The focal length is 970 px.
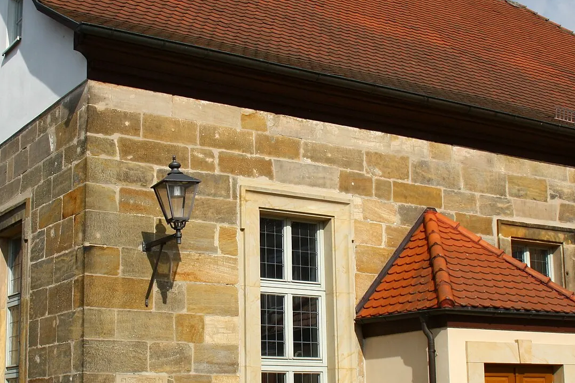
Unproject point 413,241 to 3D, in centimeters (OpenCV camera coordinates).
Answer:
(154, 62, 1195)

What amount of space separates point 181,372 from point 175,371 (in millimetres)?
76

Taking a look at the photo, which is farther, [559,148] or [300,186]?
[559,148]

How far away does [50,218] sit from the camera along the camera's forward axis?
1076 centimetres

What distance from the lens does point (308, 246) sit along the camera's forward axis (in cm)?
1173

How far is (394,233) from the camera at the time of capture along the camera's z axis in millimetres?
12134

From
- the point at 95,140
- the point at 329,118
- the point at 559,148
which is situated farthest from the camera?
the point at 559,148

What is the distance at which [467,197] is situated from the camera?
13060 millimetres

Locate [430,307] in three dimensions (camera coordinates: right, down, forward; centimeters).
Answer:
(153, 124, 1035)

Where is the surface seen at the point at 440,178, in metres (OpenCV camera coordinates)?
(1.99, -0.16, 12.81)

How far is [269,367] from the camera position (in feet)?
36.2

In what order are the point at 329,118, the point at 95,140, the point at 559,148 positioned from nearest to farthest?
the point at 95,140
the point at 329,118
the point at 559,148

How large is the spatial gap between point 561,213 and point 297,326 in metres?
4.81

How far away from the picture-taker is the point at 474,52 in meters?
15.6

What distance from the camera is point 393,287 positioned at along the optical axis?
11367mm

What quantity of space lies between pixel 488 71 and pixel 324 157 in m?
4.25

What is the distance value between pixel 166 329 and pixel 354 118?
374 centimetres

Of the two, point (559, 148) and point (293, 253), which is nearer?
point (293, 253)

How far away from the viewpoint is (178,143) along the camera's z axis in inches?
420

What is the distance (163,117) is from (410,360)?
12.5 feet

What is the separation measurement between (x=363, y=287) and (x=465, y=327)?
1.64 meters

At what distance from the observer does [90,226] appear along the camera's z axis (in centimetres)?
988
